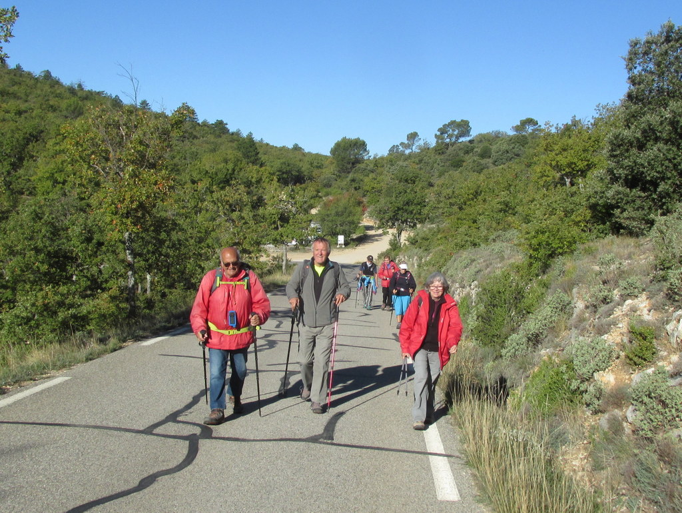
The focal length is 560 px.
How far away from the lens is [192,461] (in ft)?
16.0

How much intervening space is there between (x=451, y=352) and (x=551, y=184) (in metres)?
27.2

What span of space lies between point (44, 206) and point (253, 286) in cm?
727

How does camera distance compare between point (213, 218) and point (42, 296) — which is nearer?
point (42, 296)

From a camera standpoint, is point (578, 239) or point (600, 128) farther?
point (600, 128)

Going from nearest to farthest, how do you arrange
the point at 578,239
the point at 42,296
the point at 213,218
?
1. the point at 42,296
2. the point at 578,239
3. the point at 213,218

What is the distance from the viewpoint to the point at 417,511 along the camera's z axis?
13.6 ft

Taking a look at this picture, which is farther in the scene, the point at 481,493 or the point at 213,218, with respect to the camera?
the point at 213,218

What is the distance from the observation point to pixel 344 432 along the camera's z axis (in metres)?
5.87

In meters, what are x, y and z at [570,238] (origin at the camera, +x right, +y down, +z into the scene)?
(5.16, -0.41, 12.64)

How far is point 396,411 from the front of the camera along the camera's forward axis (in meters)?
6.76

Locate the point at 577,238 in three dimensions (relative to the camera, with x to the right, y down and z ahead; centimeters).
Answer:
(536, -40, 1276)

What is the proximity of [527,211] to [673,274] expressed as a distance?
1256cm

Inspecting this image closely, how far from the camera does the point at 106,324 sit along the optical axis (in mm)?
11695

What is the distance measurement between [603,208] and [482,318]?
15.7 ft

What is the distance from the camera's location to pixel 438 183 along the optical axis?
213 ft

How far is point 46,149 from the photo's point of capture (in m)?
56.6

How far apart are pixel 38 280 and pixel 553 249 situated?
35.3ft

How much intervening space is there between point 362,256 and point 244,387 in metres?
62.1

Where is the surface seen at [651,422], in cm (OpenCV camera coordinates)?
(263, 141, 477)

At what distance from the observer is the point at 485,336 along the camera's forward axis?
10703mm

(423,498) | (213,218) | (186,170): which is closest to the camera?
(423,498)

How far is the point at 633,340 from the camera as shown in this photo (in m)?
6.20
